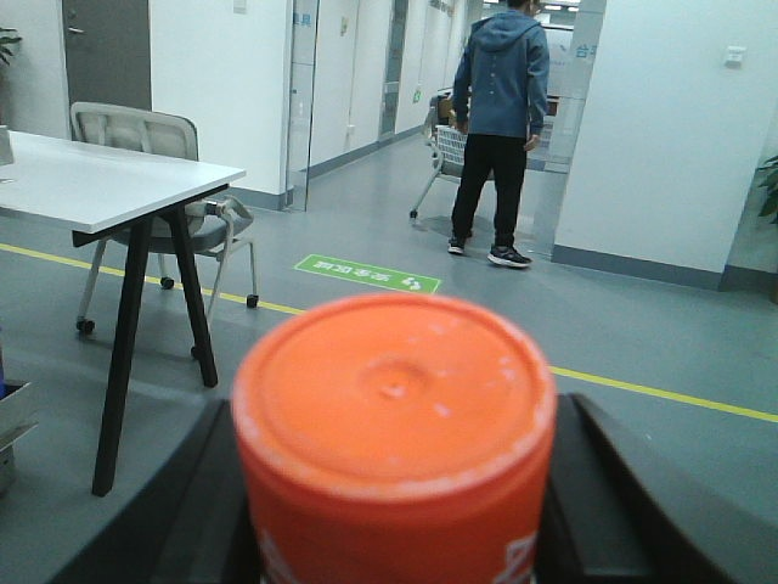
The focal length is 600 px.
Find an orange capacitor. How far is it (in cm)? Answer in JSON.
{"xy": [396, 427], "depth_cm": 7.6}
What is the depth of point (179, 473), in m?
0.086
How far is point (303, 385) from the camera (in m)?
0.082
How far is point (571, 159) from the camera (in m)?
3.553
